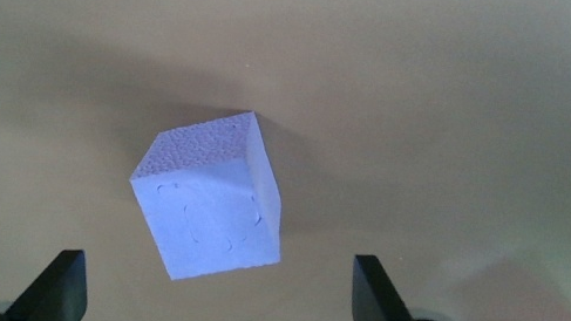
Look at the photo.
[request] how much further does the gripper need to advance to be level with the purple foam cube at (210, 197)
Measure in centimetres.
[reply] Approx. 5.4 centimetres.
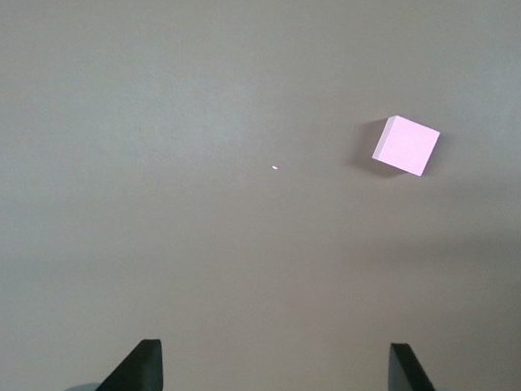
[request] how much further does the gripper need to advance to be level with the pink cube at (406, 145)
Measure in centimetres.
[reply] Approx. 33.3 centimetres.
